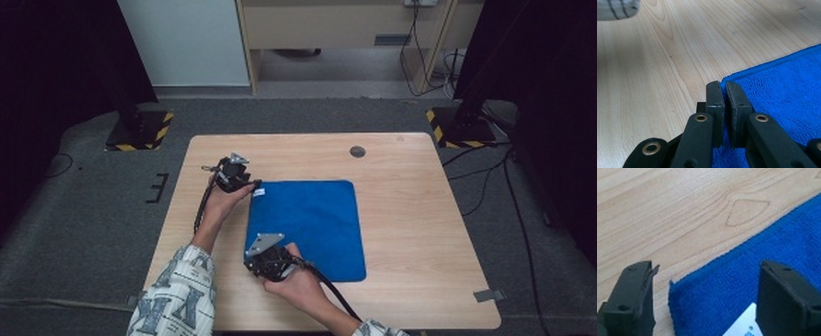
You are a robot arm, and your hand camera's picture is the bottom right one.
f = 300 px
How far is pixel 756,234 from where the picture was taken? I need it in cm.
Depth: 16.7 centimetres.

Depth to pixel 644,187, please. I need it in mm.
I'd estimate 176 millimetres.

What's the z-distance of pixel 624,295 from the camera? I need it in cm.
I'd estimate 7.7 centimetres.

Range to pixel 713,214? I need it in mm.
The camera is 171 millimetres from pixel 713,214.

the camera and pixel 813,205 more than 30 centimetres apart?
No.

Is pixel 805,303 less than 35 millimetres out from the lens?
No.

